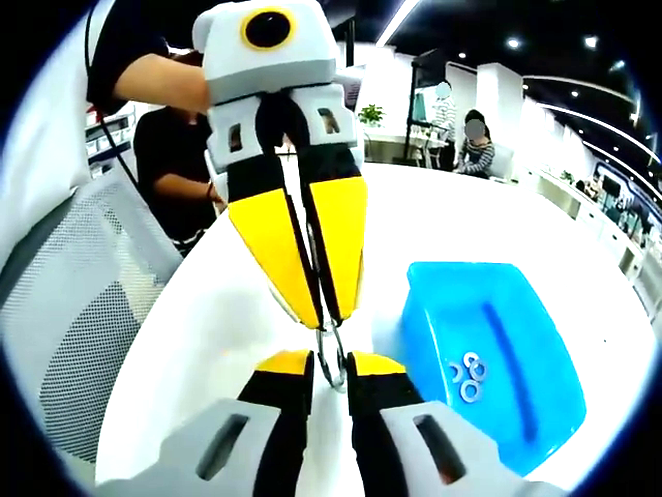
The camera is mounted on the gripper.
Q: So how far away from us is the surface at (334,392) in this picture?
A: Along the camera's viewing axis, the surface at (334,392) is 127 mm out.
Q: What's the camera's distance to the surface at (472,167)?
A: The distance between the camera and the surface at (472,167) comes out to 1576 mm.
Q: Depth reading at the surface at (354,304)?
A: By my estimate, the surface at (354,304) is 65 mm from the camera.
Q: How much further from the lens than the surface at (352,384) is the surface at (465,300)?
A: Relative to the camera, the surface at (465,300) is deeper than the surface at (352,384) by 94 mm.
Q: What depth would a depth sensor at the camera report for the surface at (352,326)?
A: The z-distance from the camera to the surface at (352,326) is 174 mm.
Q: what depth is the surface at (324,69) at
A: The depth of the surface at (324,69) is 93 mm.
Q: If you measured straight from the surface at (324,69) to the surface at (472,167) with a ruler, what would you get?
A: The actual distance between the surface at (324,69) and the surface at (472,167) is close to 2065 mm.
